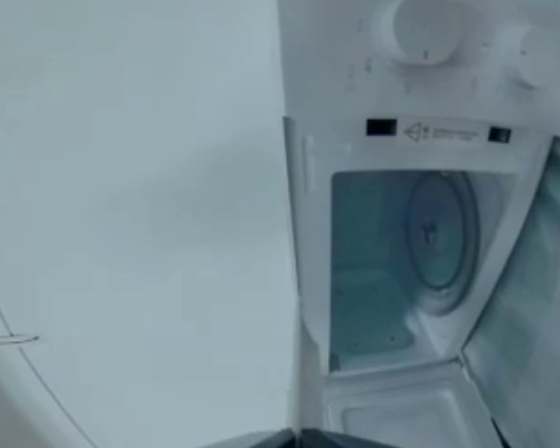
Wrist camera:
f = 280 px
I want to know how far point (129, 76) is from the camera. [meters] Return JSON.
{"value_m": 0.640}
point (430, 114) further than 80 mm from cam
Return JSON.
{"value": true}
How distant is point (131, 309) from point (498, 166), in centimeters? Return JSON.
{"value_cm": 92.6}
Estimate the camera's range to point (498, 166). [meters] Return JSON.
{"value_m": 0.205}
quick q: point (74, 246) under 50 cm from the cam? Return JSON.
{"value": false}
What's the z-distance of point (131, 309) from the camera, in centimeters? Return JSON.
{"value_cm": 78.4}
